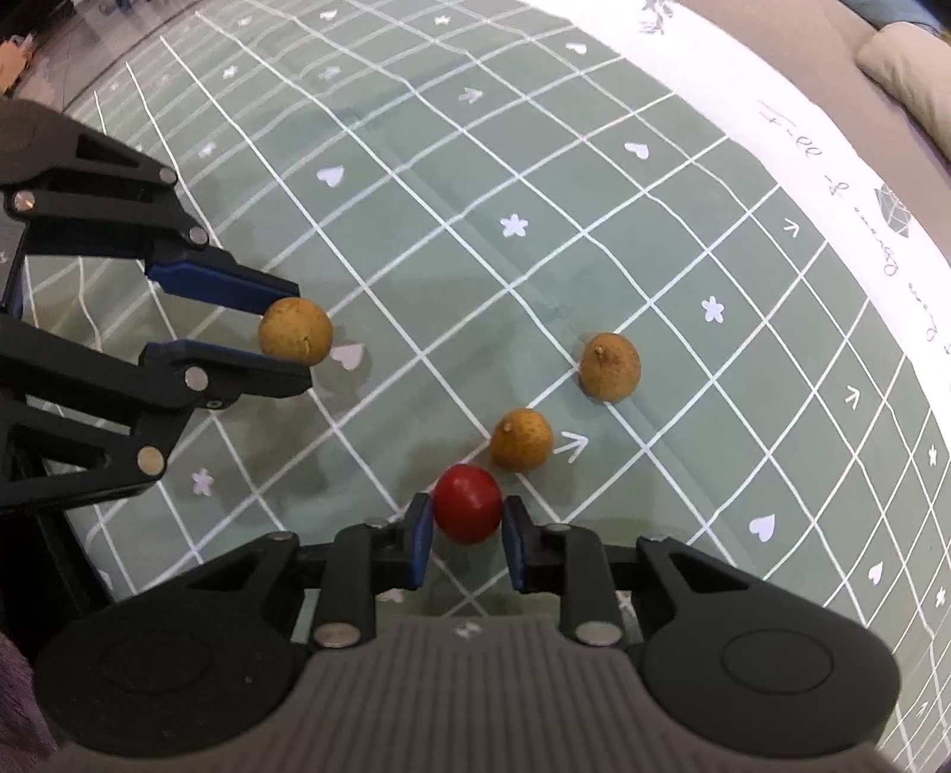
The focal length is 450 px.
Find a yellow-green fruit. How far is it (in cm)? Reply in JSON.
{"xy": [295, 328], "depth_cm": 13.9}
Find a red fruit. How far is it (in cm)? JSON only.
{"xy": [467, 497], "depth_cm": 14.7}
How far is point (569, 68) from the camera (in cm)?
23.3
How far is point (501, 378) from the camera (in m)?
0.19
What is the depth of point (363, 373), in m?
0.20
